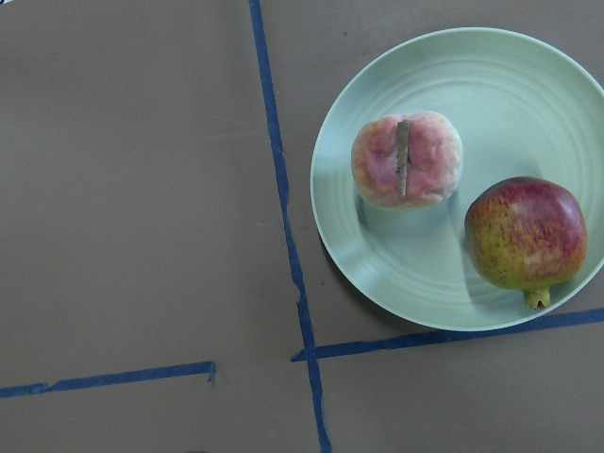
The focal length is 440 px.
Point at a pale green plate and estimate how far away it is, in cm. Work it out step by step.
Position in the image: (525, 108)
Edge pixels: (457, 28), (457, 329)
Size in the image = 329 - 28 = 301 px
Physical size ~ 22.7 cm
Depth = focal length * physical size / size in the image = 440 * 22.7 / 301 = 33.2 cm
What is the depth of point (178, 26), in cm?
41.8
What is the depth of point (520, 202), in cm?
27.4
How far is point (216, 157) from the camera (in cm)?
40.4
